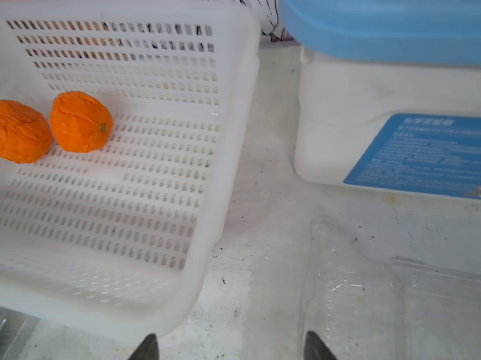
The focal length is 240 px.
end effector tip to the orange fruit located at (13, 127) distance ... 13.0 inches
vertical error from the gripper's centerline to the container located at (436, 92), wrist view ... 3.3 inches up
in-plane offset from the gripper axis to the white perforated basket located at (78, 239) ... 6.9 inches left, 2.5 inches down
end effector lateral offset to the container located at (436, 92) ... 4.4 inches right
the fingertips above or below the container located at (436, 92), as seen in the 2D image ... below
